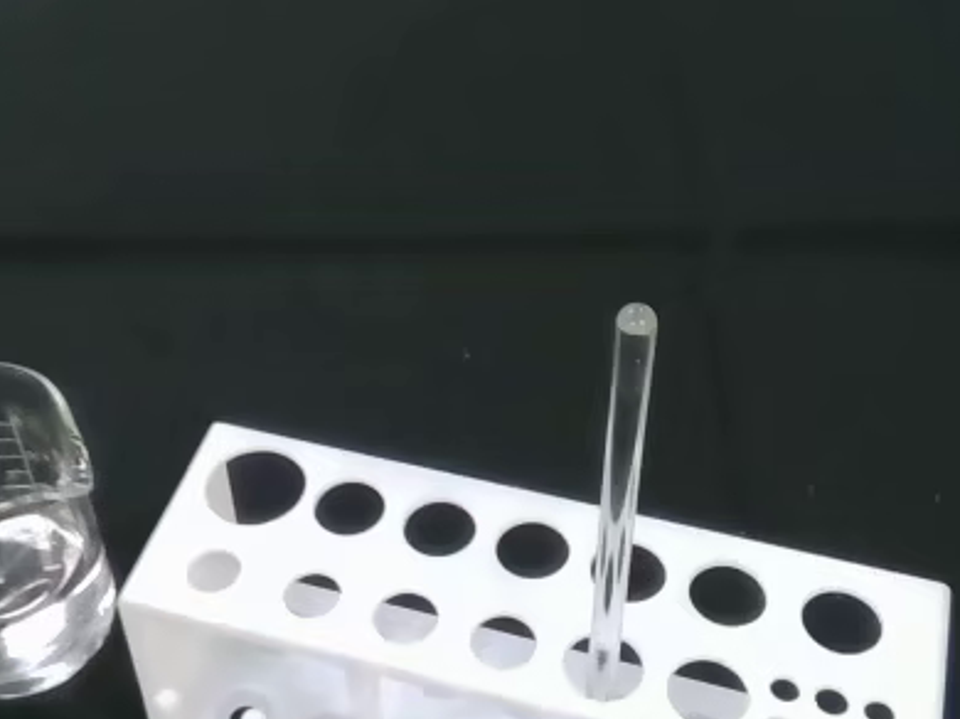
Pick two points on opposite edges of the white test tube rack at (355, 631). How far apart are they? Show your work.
Physical size: about 22.9 cm
Edges: (130, 640), (944, 666)
Size in pixels = sqrt((944 - 130)^2 + (666 - 640)^2) = 814 px
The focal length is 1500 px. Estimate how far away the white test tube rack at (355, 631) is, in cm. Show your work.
Depth = focal length * physical size / size in pixels = 1500 * 22.9 / 814 = 42.2 cm
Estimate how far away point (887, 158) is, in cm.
70.3
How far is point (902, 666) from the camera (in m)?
0.407
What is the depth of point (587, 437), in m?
0.584
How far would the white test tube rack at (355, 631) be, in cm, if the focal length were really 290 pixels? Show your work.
Depth = focal length * physical size / size in pixels = 290 * 22.9 / 814 = 8.2 cm
